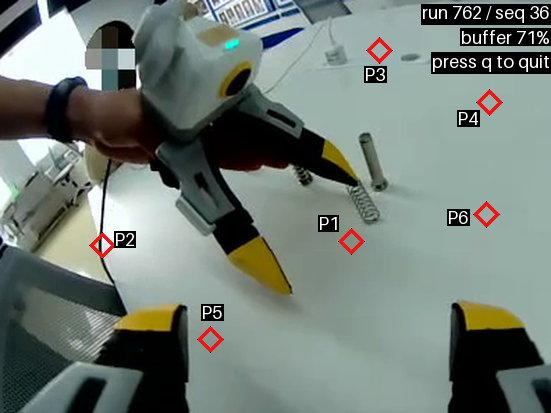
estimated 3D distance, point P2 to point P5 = 13.3 in
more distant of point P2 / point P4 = point P2
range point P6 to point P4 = 7.1 in
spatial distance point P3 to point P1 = 19.5 in
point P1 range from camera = 9.2 in
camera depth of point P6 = 7.2 in
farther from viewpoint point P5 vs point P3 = point P3
